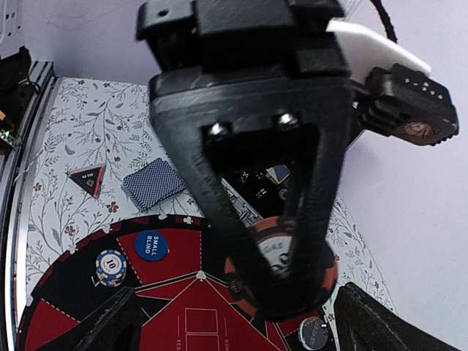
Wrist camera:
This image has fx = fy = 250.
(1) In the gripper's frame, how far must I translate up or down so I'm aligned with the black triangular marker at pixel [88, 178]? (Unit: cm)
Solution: down by 6.8 centimeters
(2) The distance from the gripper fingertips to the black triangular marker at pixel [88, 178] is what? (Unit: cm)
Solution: about 34.9 centimeters
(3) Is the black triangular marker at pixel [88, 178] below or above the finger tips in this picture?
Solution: above
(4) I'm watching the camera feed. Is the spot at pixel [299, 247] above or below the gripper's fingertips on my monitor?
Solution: above
